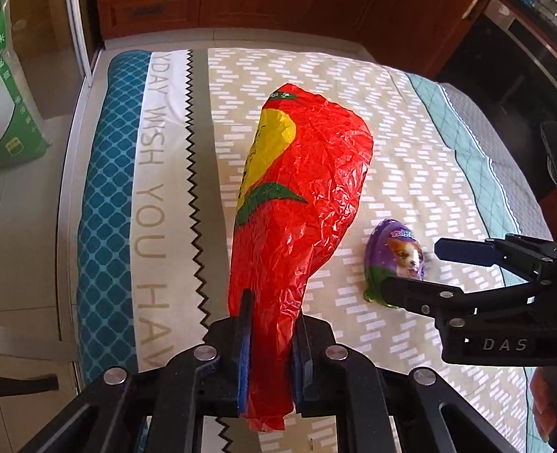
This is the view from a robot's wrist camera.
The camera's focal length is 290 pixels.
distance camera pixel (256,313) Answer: I'd say 0.098 m.
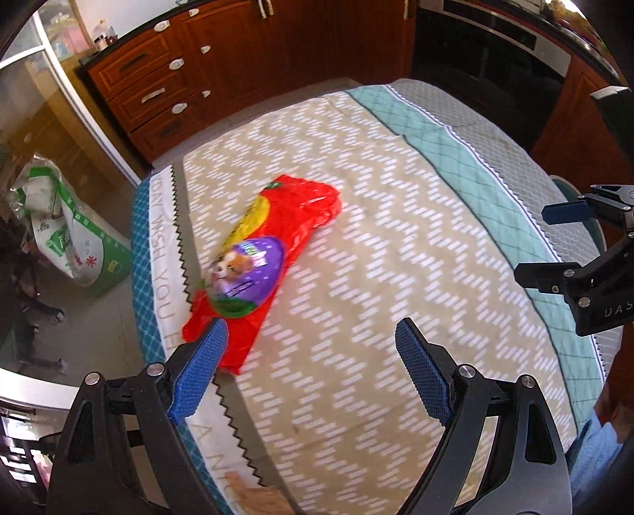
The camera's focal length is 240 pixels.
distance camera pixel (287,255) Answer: I'd say 0.181 m.
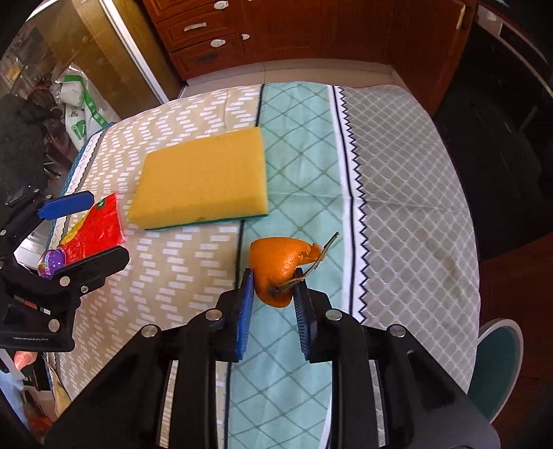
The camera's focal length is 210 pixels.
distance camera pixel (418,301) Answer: I'd say 0.125 m.
